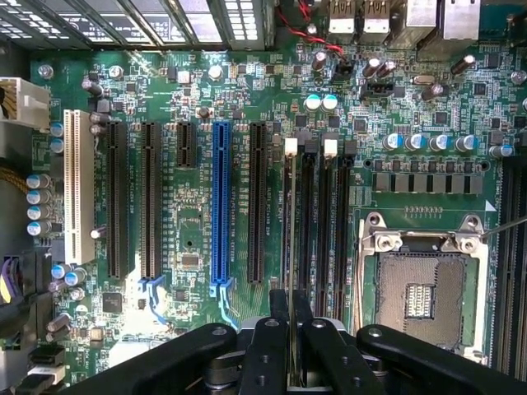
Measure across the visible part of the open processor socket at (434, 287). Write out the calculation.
Actual size: about 7.8 cm
Edges: (355, 285), (487, 289)
Size in pixels = sqrt((487 - 355)^2 + (289 - 285)^2) = 132 px
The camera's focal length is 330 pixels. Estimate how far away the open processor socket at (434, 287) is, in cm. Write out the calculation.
Depth = focal length * actual size / size in pixels = 330 * 7.8 / 132 = 19.5 cm
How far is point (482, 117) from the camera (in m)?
0.182
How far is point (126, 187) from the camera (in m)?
0.191
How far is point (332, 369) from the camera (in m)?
0.080
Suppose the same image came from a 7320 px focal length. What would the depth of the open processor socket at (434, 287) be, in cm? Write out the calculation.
Depth = focal length * actual size / size in pixels = 7320 * 7.8 / 132 = 432.5 cm
